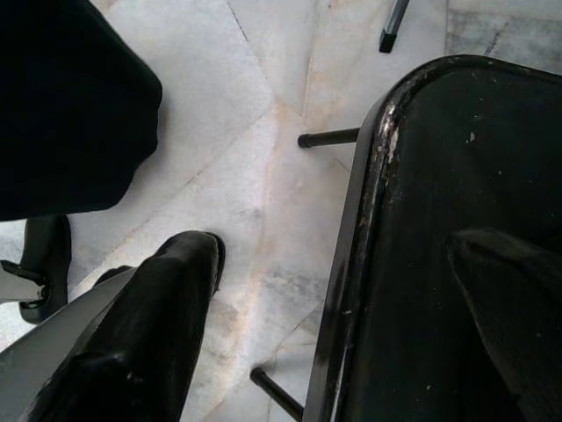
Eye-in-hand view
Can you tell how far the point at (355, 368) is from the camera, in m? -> Roughly 0.191 m
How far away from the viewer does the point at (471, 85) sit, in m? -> Roughly 0.222 m
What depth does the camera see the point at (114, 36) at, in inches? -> Roughly 16.6 in
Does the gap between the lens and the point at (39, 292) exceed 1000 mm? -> No
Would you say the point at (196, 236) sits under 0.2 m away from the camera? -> Yes
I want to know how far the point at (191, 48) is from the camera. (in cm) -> Roughly 62.6 cm
